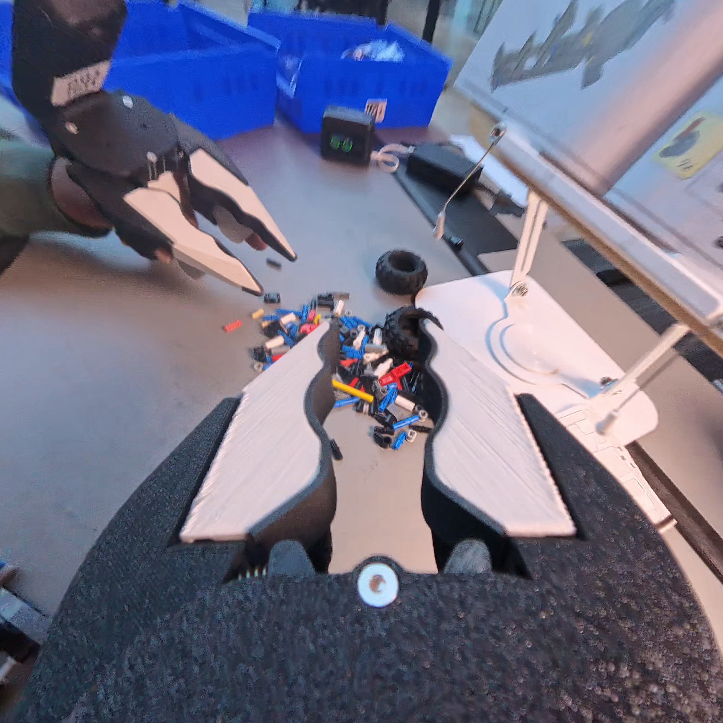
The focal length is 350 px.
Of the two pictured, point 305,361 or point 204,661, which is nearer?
point 204,661

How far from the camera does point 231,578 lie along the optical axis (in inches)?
2.28

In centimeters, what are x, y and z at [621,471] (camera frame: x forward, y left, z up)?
(27.0, -21.0, -8.8)

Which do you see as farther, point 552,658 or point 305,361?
point 305,361

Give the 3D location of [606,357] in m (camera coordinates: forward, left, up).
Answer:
(0.352, -0.258, 0.005)

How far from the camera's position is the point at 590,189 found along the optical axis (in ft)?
0.667

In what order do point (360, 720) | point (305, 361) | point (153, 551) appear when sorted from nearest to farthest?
point (360, 720) → point (153, 551) → point (305, 361)

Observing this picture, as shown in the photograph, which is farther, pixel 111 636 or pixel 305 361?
pixel 305 361

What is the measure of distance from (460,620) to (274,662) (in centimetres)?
2.5

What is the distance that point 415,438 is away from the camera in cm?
27.7

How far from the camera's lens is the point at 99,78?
23.4 cm

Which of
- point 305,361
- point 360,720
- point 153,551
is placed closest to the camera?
point 360,720

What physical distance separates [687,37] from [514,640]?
0.274 m

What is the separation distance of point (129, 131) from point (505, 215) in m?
0.461

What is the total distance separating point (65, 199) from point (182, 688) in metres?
0.354

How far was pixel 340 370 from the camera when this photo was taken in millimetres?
300

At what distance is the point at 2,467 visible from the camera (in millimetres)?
234

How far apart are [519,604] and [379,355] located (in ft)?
0.884

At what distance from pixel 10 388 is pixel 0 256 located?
141 millimetres

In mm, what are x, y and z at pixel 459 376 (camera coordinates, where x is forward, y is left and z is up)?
(101, -29, -4)

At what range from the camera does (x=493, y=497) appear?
6.7cm

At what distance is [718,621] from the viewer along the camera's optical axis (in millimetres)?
222

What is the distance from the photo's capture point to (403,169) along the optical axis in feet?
1.810
